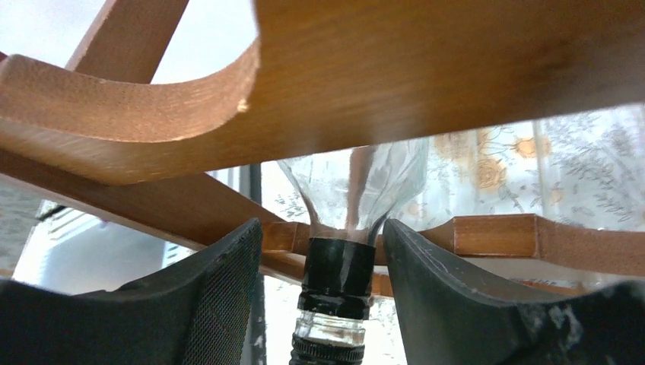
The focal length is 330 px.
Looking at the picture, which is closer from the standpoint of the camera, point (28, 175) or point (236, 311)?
point (28, 175)

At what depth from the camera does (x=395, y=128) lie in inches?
2.29

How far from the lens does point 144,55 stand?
12.1cm

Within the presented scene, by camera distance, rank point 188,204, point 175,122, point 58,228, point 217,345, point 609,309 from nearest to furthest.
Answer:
point 609,309, point 175,122, point 217,345, point 188,204, point 58,228

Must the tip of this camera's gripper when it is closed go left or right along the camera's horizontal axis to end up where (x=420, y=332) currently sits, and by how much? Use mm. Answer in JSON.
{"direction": "right", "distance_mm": 29}

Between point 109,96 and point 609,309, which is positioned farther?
point 109,96

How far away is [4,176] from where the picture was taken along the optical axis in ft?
0.278

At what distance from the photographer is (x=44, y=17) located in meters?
0.342

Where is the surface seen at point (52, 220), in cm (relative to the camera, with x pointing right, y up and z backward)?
(-56.2, -7.0, -67.0)

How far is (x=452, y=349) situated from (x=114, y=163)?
0.302ft

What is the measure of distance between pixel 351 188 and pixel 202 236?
0.228ft

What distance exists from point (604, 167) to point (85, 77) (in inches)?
11.71

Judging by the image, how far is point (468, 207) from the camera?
0.267 m

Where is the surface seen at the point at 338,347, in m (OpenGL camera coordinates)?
(0.004, -0.056, -0.114)

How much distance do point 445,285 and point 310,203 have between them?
66mm

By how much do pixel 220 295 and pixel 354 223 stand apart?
5.4 cm

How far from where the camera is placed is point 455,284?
0.076 metres

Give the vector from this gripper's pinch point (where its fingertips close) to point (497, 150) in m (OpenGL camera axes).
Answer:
(0.145, 0.048, -0.126)

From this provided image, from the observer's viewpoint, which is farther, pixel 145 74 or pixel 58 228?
pixel 58 228

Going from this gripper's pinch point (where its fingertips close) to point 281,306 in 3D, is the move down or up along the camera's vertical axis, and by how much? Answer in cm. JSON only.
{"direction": "down", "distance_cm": 9.7}

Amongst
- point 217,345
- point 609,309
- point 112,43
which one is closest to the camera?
point 609,309

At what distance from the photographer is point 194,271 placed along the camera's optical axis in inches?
3.41

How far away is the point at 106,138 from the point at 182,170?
1.9 cm

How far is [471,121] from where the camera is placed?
0.179 ft

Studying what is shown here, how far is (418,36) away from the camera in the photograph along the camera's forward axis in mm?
39

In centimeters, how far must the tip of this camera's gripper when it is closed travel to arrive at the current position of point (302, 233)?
1.1

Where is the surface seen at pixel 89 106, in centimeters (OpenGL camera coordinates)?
(-5.2, 1.8, -7.1)
